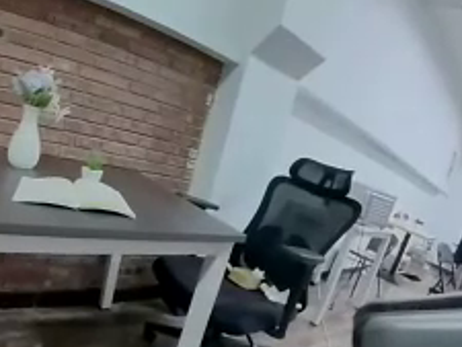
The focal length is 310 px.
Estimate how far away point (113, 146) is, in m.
1.43
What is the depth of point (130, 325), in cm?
155.0
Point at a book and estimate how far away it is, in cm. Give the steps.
Location: (83, 194)
Edge pixels: (18, 186), (124, 200)
Span in pixels = sqrt((124 - 18)^2 + (200 - 186)^2) = 107 px
Actual span: about 29.0 cm
Distance from the camera = focal length * actual span / span in pixels = 310 * 29.0 / 107 = 84.0 cm
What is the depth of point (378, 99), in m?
2.49
